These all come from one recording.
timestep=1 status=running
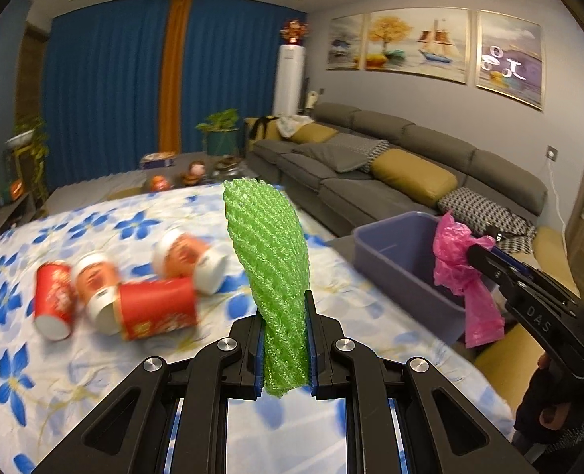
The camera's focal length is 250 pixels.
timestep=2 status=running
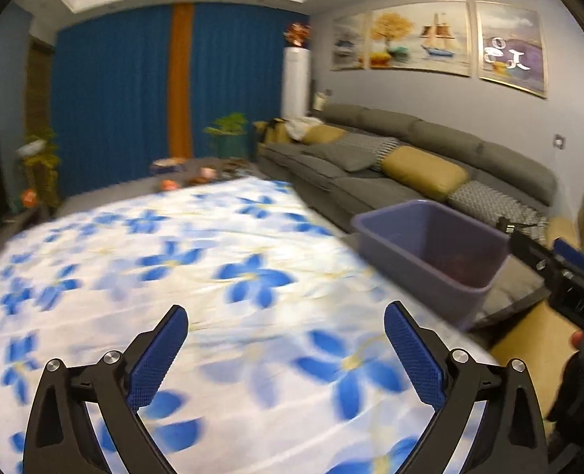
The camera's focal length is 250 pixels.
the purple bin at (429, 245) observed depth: 46 centimeters
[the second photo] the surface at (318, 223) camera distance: 45 centimeters
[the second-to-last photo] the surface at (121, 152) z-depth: 238 centimeters
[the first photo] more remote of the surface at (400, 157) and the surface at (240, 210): the surface at (400, 157)
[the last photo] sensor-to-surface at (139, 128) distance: 240 centimeters
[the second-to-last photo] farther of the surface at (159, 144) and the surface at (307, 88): the surface at (307, 88)
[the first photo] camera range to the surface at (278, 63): 275 centimeters
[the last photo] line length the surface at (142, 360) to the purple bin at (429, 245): 53 centimeters
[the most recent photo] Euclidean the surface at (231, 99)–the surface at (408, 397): 342 centimeters
